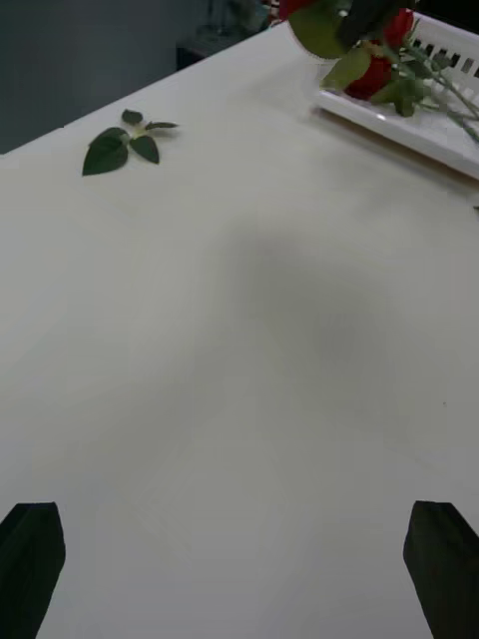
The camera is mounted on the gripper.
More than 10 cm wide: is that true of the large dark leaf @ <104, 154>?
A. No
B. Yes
A. No
